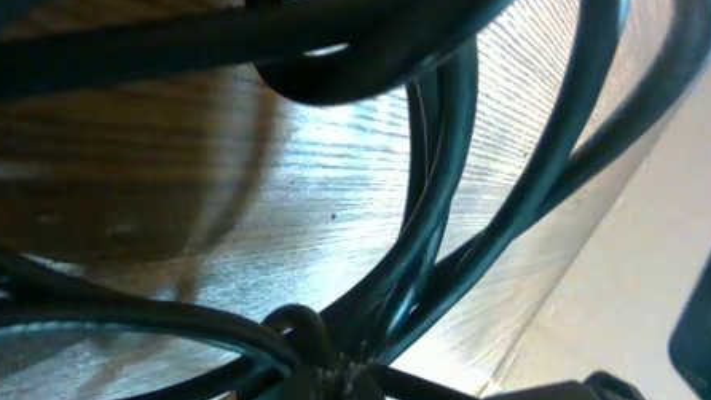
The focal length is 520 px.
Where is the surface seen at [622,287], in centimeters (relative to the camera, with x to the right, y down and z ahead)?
(42.6, 14.0, 83.7)

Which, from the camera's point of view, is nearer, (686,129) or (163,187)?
(163,187)

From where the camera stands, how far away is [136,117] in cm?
8.4

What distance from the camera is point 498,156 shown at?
24.2 centimetres

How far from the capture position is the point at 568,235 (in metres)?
0.620

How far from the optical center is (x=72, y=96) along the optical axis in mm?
74

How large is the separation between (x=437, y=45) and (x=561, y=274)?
851 millimetres

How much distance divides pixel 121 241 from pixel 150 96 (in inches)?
1.15

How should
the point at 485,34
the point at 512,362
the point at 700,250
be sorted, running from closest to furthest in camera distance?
the point at 485,34 → the point at 700,250 → the point at 512,362

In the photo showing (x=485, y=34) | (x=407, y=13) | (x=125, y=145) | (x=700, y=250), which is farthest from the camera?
(x=700, y=250)

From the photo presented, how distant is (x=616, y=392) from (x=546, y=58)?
131mm

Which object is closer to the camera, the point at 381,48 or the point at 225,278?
the point at 381,48

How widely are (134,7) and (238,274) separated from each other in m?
0.074

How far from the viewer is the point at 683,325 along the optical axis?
0.134 meters

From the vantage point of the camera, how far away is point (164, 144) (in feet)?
0.300

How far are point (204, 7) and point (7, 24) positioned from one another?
0.031m

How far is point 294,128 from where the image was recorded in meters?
0.117

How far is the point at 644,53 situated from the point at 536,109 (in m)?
0.169

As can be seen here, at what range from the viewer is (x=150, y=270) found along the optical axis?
0.106m

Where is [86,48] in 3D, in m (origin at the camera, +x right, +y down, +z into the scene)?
(-0.032, -0.018, 0.060)

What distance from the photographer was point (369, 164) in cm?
15.3

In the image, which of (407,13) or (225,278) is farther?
(225,278)

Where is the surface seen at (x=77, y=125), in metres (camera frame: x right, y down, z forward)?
(-0.042, -0.011, 0.077)
